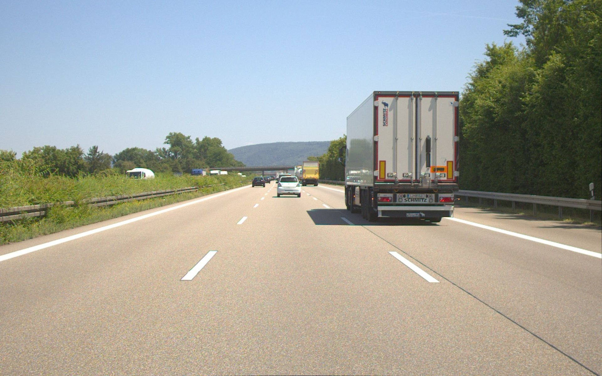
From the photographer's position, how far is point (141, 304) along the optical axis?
41.2 feet

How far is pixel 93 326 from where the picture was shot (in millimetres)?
10630

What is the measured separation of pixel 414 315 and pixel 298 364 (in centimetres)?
334

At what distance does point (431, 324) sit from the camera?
431 inches

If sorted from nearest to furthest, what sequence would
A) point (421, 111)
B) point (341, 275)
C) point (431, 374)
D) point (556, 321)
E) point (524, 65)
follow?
point (431, 374)
point (556, 321)
point (341, 275)
point (421, 111)
point (524, 65)

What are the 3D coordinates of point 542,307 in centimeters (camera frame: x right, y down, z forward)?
(283, 142, 1250)

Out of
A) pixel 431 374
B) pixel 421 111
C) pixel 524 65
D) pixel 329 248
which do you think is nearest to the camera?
pixel 431 374

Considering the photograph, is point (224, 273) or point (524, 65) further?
point (524, 65)

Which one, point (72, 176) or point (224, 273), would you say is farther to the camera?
point (72, 176)

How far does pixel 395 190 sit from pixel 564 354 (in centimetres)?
2460

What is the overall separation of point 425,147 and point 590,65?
12.4 meters

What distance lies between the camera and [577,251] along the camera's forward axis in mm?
21965

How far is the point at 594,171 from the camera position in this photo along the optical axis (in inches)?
1676

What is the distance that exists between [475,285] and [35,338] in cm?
703

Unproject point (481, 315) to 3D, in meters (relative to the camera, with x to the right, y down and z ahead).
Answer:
(1.97, 1.42, 11.62)

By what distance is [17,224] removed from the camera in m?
25.5

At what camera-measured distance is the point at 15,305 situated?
12.3 m

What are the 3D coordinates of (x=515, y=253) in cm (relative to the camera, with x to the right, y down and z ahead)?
(424, 135, 2104)

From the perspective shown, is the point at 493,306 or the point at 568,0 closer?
the point at 493,306

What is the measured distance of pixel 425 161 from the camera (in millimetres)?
31379

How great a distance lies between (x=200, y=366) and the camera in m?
8.59

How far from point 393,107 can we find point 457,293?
66.6ft

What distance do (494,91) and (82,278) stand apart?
151 feet
